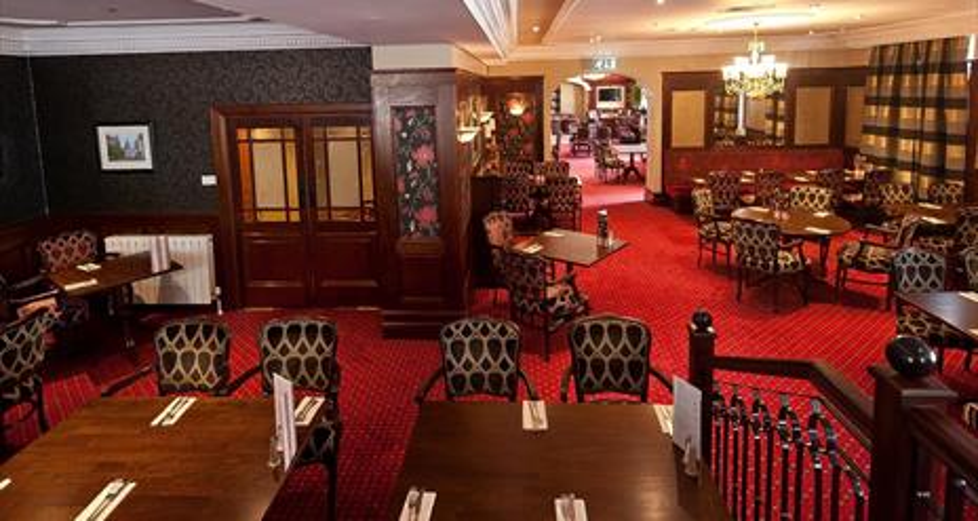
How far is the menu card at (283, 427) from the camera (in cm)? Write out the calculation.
Opposite edges: (281, 375), (287, 469)
Real size ≈ 39.9 cm
Size in the image = √((287 − 281)² + (469 − 375)²) = 94 px
Focal length ≈ 820 px
Distance from the camera = focal length × real size ÷ size in the image = 820 × 39.9 ÷ 94 = 348.1 cm
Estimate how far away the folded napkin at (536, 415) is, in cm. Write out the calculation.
Opposite edges: (535, 399), (535, 431)
Real size ≈ 14.6 cm
Size in the image = 431 − 399 = 32 px
Distance from the camera = focal length × real size ÷ size in the image = 820 × 14.6 ÷ 32 = 374.1 cm
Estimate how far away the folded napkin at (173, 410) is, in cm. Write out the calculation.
Opposite edges: (150, 425), (197, 398)
Real size ≈ 26.8 cm
Size in the image = √((197 − 150)² + (425 − 398)²) = 54 px
Distance from the camera = focal length × real size ÷ size in the image = 820 × 26.8 ÷ 54 = 407.0 cm
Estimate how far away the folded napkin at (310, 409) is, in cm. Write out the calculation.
Opposite edges: (316, 396), (296, 426)
Real size ≈ 17.8 cm
Size in the image = √((316 − 296)² + (426 − 396)²) = 36 px
Distance from the camera = focal length × real size ÷ size in the image = 820 × 17.8 ÷ 36 = 405.4 cm
